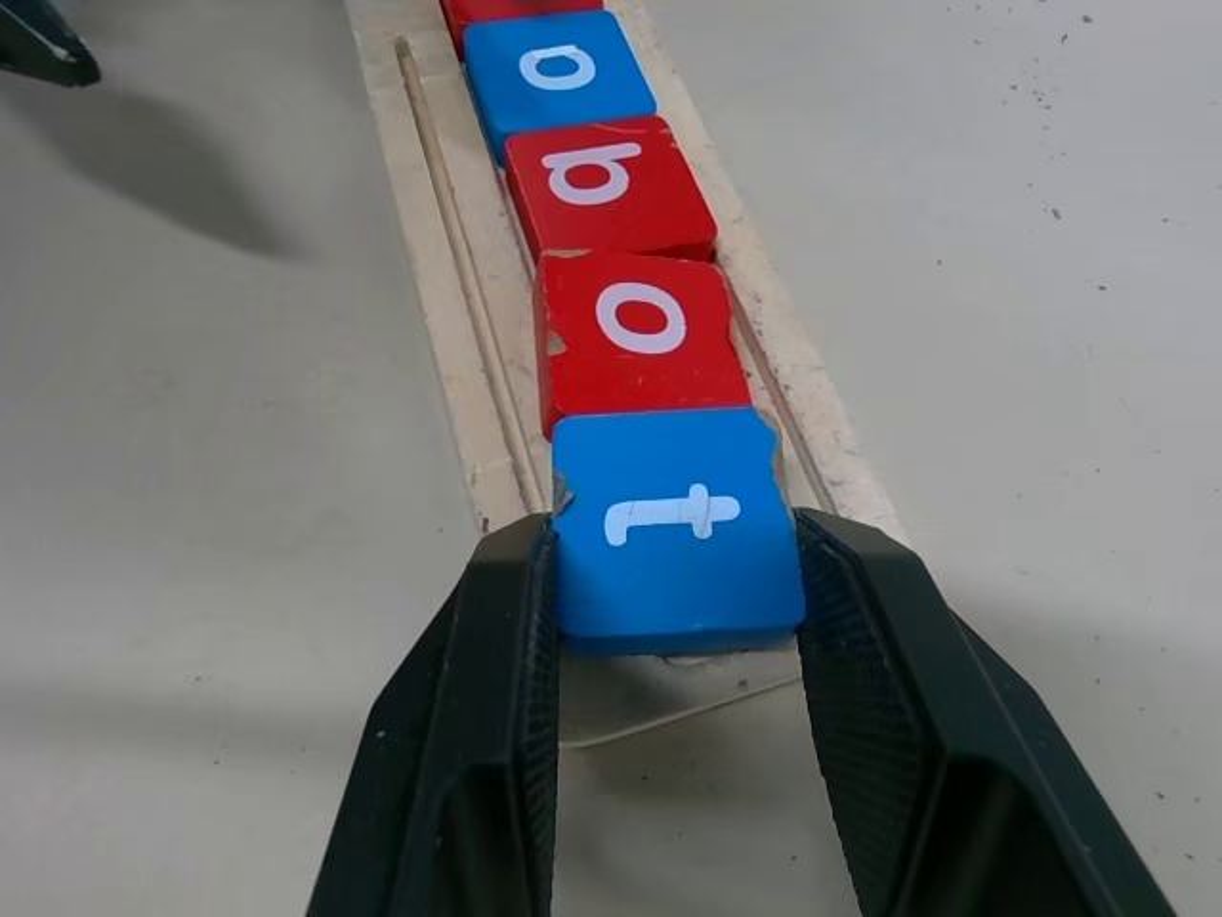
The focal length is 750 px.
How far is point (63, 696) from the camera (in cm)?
9.7
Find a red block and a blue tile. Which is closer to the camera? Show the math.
Red block: pixel (608, 186), depth ≈ 12.5 cm
Blue tile: pixel (676, 554), depth ≈ 8.8 cm
Depths: 8.8 < 12.5
Answer: blue tile
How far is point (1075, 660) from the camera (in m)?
0.109
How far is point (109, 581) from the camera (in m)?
0.104
